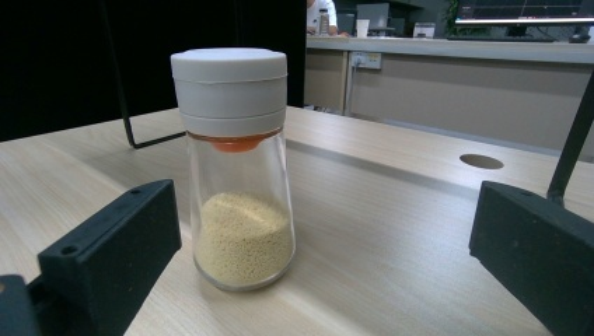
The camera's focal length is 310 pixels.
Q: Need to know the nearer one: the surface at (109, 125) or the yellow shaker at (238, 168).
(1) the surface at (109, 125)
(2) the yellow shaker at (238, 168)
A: (2)
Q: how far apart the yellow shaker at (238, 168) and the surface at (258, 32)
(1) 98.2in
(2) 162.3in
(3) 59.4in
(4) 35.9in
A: (3)
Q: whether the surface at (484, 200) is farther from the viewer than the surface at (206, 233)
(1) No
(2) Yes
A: (1)
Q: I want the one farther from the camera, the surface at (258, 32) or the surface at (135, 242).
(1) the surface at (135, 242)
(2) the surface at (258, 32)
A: (2)
